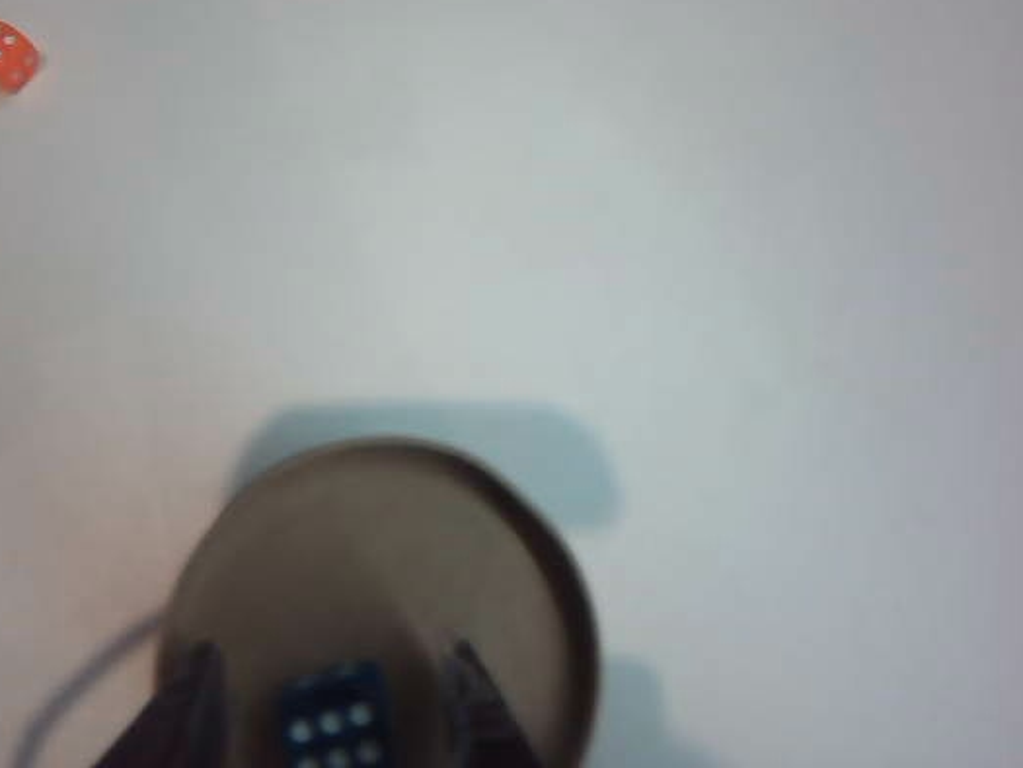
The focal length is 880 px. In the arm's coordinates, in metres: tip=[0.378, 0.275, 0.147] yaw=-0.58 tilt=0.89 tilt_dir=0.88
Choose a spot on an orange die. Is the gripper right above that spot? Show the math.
Orange die: pixel (2, 51)
Spot straight below the gripper: (315, 623)
Error right in the picture ≈ -0.082 m
Error up in the picture ≈ 0.125 m
Picture right, in the arm's axes = (cos(yaw), sin(yaw)) = (cos(-0.58), sin(-0.58)) = (0.836, -0.548)
Picture up, in the arm's axes = (-sin(yaw), cos(yaw)) = (0.548, 0.836)
Move = error right × picture right + error up × picture up = -0.082 × (0.836, -0.548) + 0.125 × (0.548, 0.836) = (0.000, 0.149) m
Goal = tip + move = (0.378, 0.275) + (0.000, 0.149) = (0.378, 0.424) m
Distance to move = √(0.000² + 0.149²) = 0.149 m
Lined up (within 0.02 m)? 0.149 ≥ 0.02, so no
